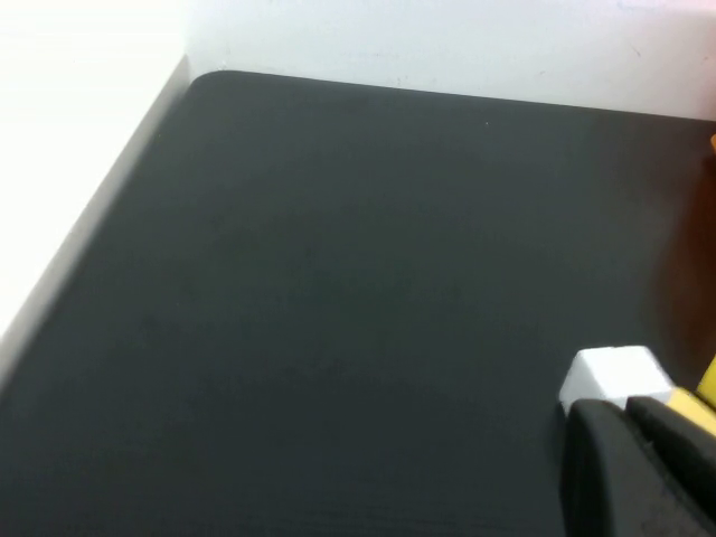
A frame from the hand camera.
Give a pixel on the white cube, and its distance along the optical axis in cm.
(614, 373), 30.2 centimetres
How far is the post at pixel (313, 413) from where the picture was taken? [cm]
I can't find the post in this picture.
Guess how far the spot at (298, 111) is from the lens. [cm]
Estimated at 48.8 centimetres.
